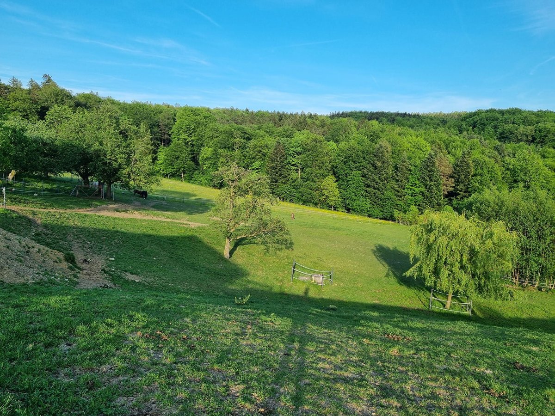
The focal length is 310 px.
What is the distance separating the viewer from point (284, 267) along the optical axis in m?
31.0

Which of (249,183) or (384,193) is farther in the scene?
(384,193)

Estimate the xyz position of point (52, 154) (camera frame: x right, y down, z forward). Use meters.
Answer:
(-25.91, -6.22, 35.62)

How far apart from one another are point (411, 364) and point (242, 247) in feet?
85.2

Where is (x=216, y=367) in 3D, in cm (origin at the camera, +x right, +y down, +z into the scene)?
(-148, 385, 744)

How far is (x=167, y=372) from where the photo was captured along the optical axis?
6766 mm

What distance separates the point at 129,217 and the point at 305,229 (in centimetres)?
2569

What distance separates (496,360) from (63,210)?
35.1 m

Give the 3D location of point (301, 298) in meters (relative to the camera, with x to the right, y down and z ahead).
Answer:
(1.89, 7.07, 24.03)

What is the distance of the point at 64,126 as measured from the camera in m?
38.6

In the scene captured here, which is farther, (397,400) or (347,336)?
(347,336)

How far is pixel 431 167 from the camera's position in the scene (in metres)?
77.8

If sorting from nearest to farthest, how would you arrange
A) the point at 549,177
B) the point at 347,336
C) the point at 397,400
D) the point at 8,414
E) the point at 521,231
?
the point at 8,414 < the point at 397,400 < the point at 347,336 < the point at 521,231 < the point at 549,177

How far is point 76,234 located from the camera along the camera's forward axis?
945 inches

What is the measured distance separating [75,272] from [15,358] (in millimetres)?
12258

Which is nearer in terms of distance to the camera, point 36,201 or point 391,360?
point 391,360

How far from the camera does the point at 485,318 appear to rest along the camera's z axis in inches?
1018

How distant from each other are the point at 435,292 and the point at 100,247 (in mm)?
29520

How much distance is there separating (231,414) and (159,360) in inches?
96.6

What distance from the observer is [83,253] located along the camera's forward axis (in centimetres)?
2094

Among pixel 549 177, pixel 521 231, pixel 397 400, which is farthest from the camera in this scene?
pixel 549 177

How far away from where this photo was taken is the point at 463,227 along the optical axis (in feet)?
87.6

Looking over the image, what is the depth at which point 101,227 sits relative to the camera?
91.8ft
